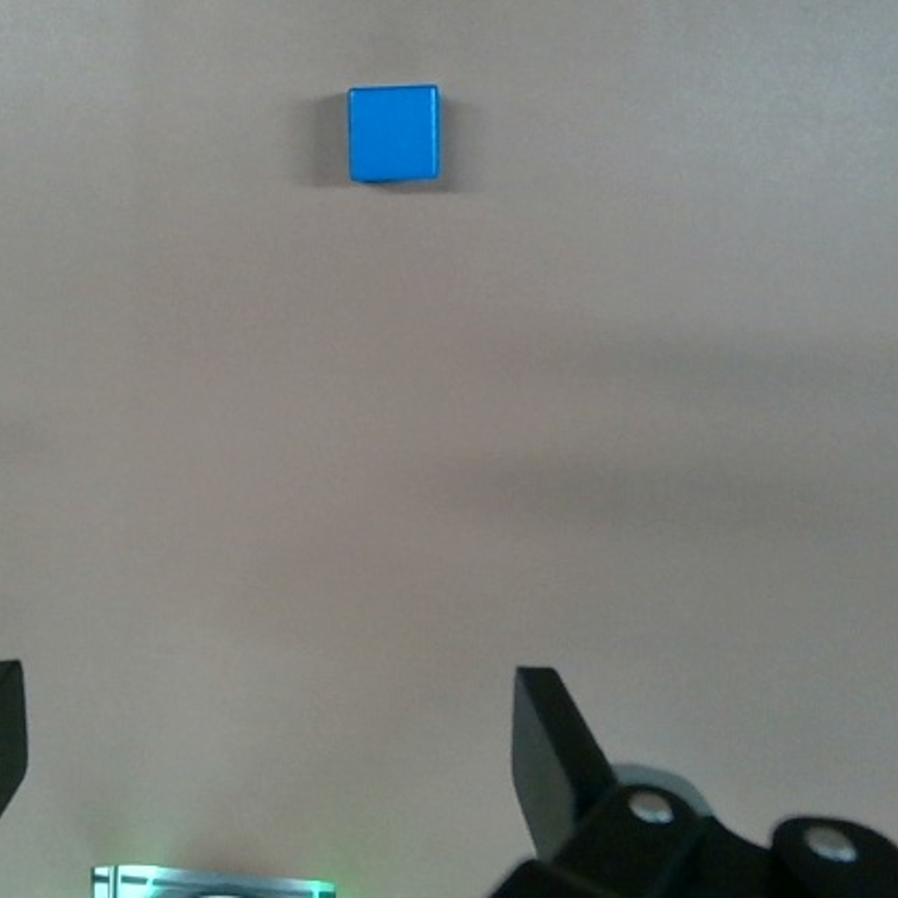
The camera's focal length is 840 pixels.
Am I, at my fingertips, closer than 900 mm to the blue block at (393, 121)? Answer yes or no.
yes
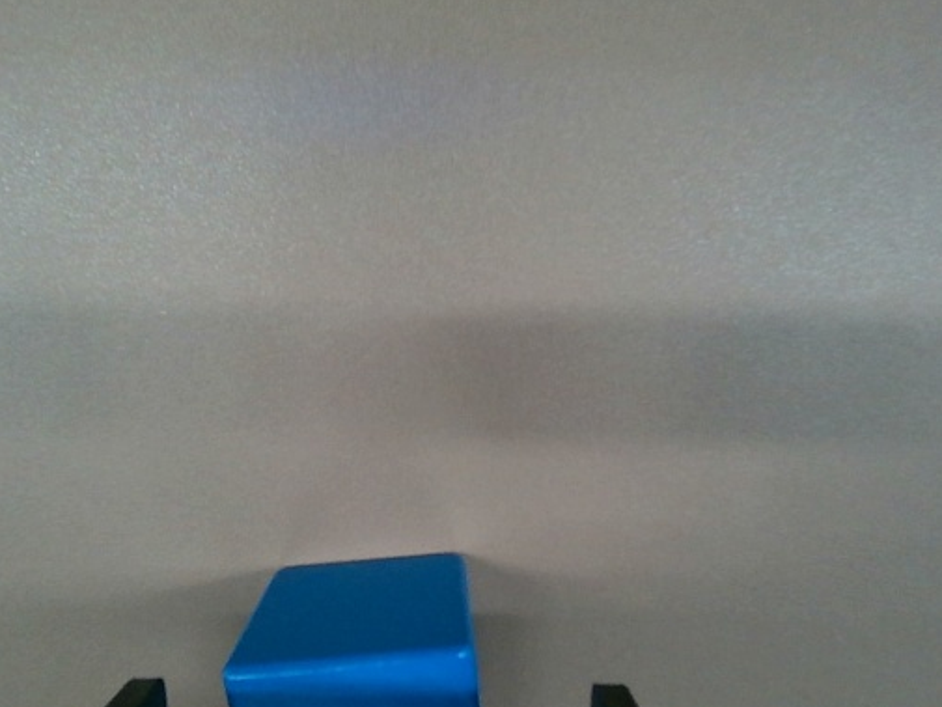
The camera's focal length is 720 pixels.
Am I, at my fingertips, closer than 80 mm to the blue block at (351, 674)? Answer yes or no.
yes
